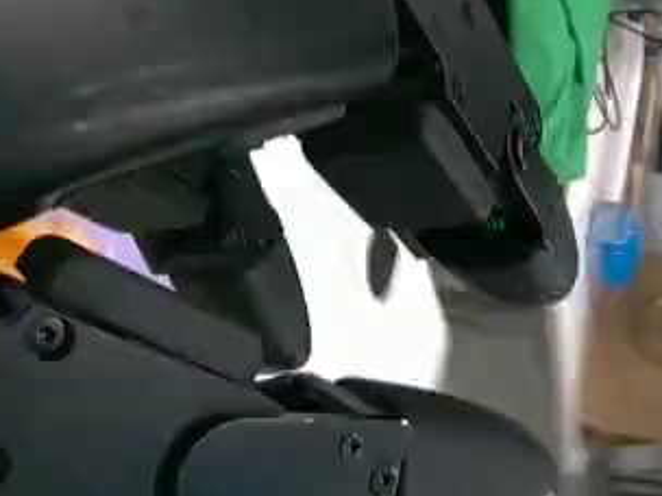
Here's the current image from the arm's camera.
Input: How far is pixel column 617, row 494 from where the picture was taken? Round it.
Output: 459 centimeters
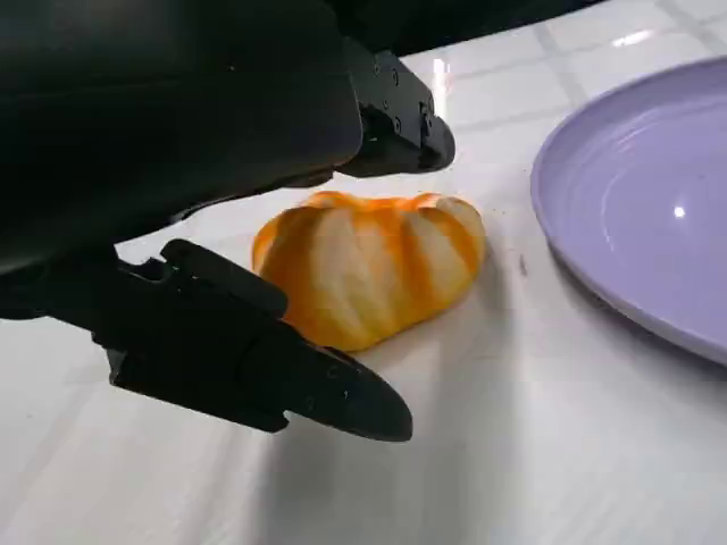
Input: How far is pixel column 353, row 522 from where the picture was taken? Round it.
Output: 14 centimeters
